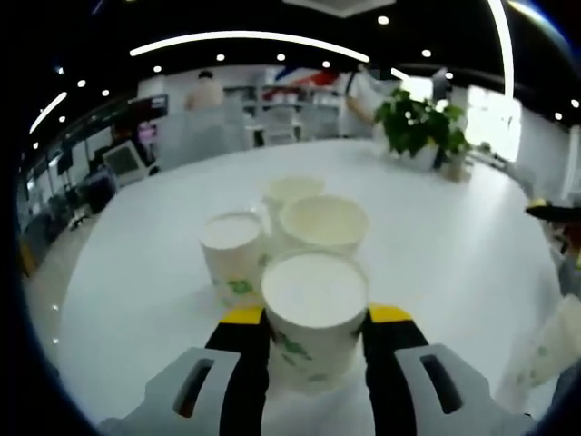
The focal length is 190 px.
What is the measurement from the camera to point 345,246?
143mm

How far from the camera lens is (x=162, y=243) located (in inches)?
9.90

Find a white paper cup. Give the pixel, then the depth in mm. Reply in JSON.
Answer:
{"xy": [313, 300], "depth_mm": 83}

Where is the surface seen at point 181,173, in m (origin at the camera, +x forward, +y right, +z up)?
(0.599, -0.490, 0.188)

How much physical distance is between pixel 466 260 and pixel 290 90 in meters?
5.725

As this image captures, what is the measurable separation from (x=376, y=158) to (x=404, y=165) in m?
0.127

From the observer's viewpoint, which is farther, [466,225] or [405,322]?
[466,225]

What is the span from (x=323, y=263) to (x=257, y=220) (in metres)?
0.080

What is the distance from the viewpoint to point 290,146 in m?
0.917

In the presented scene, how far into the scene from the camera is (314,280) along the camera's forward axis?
9.3 cm

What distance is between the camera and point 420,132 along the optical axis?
51.4cm

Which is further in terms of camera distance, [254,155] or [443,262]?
[254,155]

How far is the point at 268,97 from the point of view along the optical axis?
4.263 meters

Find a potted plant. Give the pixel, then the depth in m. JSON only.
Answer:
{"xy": [418, 127], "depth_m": 0.504}

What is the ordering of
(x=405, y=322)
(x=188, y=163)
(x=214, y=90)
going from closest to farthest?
(x=405, y=322) < (x=188, y=163) < (x=214, y=90)

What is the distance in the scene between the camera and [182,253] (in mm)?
235

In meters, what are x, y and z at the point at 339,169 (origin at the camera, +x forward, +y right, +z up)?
(0.573, 0.091, 0.165)

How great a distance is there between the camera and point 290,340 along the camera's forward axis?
79 mm

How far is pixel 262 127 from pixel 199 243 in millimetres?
2602
